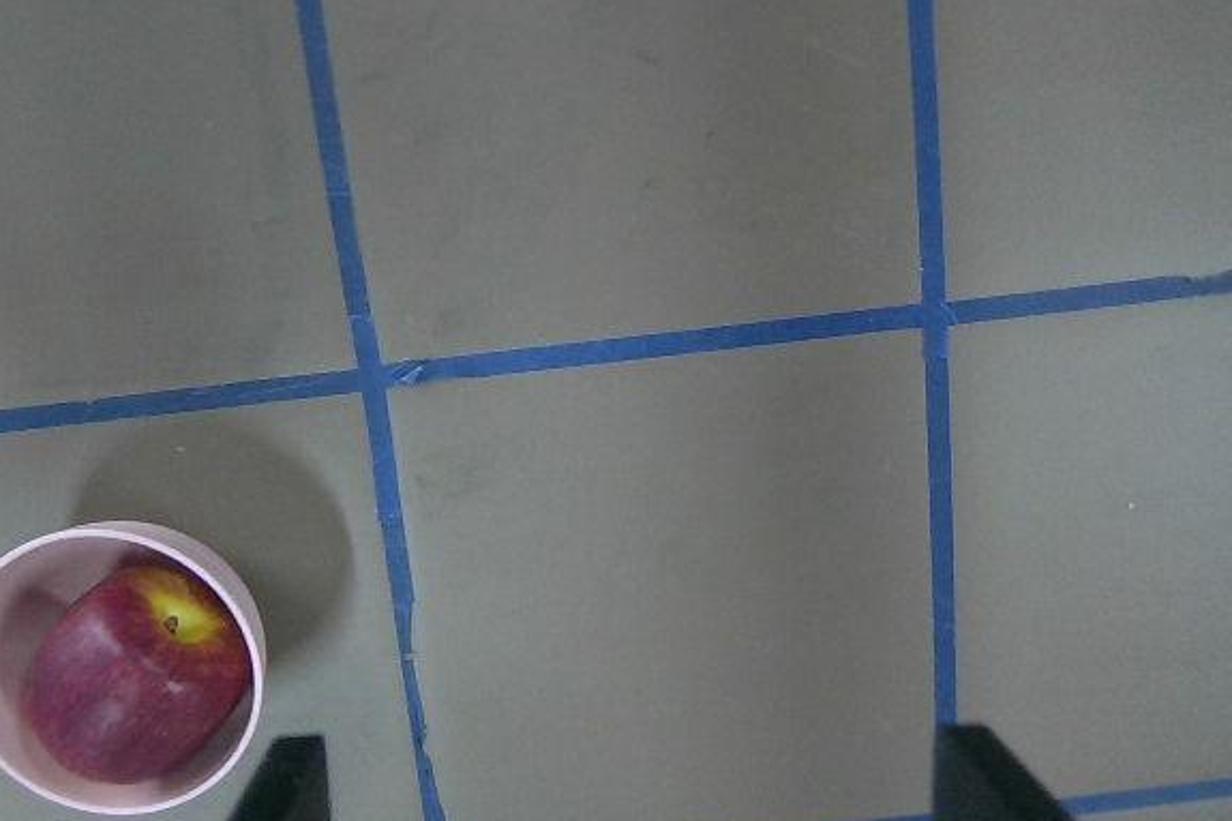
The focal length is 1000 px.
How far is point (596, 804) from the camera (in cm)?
45.8
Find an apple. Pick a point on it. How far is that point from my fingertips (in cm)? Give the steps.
Where the fingertips would meet: at (624, 754), depth ≈ 16.0 cm
Apple: at (144, 669), depth ≈ 37.1 cm
Forward = object depth - fingertip depth = 37.1 - 16.0 = 21.1 cm
Right of the fingertips ≈ -16.3 cm
Down from the fingertips ≈ 4.4 cm
Total distance = √(forward² + right² + down²) = √(21.1² + (-16.3)² + 4.4²) = 27.0 cm
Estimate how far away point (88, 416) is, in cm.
41.8
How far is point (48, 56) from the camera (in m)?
0.39
